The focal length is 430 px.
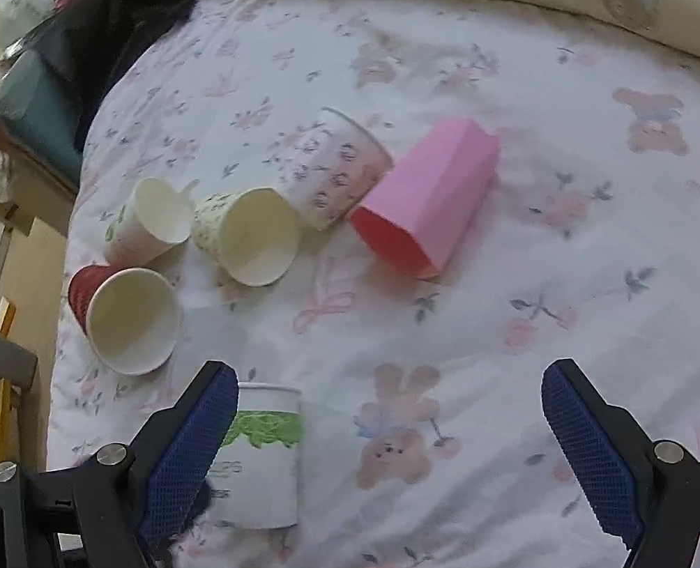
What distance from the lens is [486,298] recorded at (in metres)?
0.243

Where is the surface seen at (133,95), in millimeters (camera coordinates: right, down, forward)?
(-362, -296, 589)

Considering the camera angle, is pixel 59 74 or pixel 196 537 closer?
pixel 196 537

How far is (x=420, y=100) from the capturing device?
0.333 m

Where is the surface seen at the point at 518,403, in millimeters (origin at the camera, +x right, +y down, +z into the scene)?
(87, 64, 207)

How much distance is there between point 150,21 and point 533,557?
1.165 metres

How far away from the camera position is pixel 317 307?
294 millimetres

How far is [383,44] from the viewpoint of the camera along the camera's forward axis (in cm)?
38.7

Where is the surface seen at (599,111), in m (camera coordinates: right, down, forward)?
(0.172, -0.118, 0.243)

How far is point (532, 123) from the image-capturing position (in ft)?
0.878

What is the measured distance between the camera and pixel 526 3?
31.4cm

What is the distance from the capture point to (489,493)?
0.190 metres

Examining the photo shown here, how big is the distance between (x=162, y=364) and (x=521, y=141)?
33.2 centimetres

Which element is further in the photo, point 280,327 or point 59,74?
point 59,74

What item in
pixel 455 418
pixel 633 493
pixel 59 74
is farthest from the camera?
pixel 59 74

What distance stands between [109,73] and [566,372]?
937mm

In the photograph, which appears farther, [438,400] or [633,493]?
[438,400]

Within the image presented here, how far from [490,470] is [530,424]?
0.103 feet

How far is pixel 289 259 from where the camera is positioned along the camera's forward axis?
0.319 m

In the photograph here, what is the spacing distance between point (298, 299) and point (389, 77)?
0.221 metres

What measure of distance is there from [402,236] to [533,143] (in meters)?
0.122

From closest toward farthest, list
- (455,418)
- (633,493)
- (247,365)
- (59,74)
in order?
(633,493) < (455,418) < (247,365) < (59,74)

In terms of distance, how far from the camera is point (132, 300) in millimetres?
311
